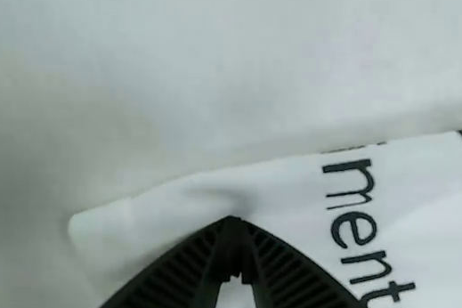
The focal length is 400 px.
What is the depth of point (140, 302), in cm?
9.3
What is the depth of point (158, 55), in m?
0.103
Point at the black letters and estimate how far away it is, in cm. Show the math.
Location: (356, 234)
Opposite edges: (331, 232), (376, 225)
Size in the image = sqrt((376 - 331)^2 + (232 - 225)^2) = 46 px
Actual size: about 1.5 cm
Distance from the camera = focal length * actual size / size in the image = 400 * 1.5 / 46 = 13.0 cm
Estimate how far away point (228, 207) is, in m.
0.125
